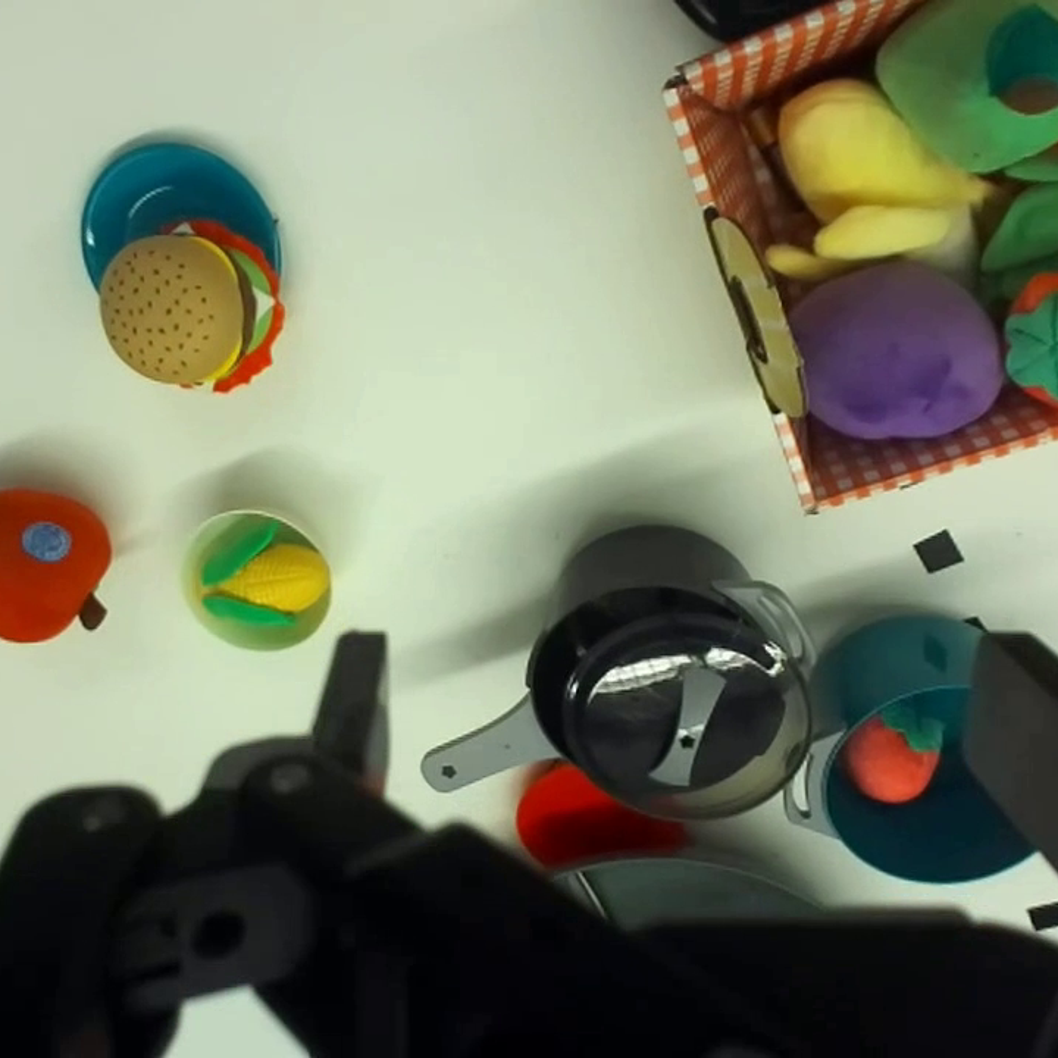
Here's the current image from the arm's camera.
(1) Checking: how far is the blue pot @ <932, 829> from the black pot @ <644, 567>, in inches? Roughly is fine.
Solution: 9in
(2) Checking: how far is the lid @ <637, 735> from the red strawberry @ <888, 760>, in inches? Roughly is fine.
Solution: 6in
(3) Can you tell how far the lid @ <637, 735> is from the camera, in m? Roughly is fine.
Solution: 0.50m
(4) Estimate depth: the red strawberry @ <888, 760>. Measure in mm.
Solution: 539mm
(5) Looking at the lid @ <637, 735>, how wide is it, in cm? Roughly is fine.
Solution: 11cm
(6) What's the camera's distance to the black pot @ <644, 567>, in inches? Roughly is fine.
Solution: 19in
